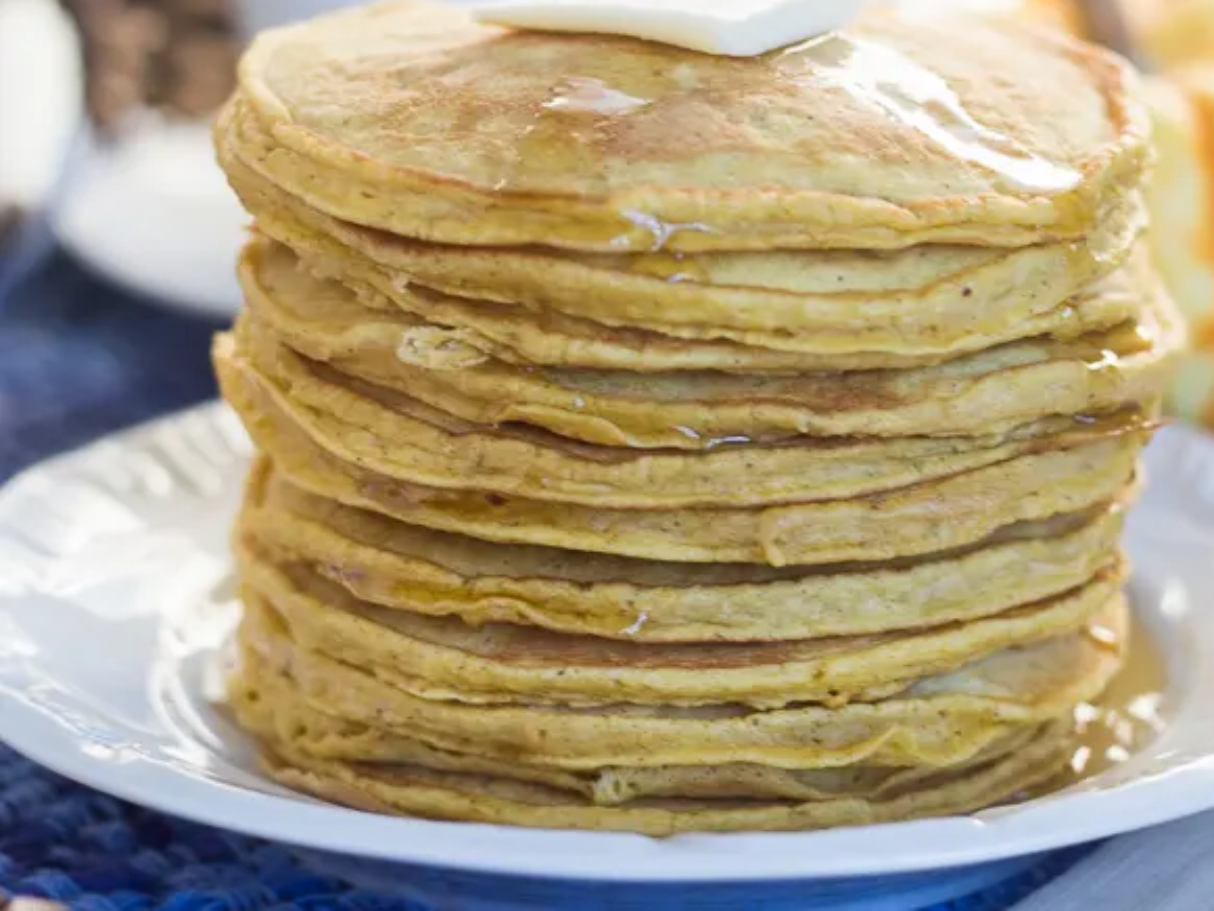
How far apart, point to point, are the top pancake at 692,136 and the golden brown pancake at 707,391? I need it in millimetres. Answer in a sentence.

The distance is about 30 millimeters.

What's the z-distance of the top pancake at 692,136 from the camera? I need it in millimetres. Answer in a sentence.

Its depth is about 345 millimeters.

how long the golden brown pancake at 707,391 is? I need it in millimetres. Tell me briefly.

Around 105 millimeters, longest side.

what is distance of the golden brown pancake at 707,391 to the camera
I need it in millimetres. Tell me briefly.

345 millimeters or so.

What length does the top pancake at 692,136 have? I need it in millimetres. Tell me briefly.

About 109 millimeters, I think.

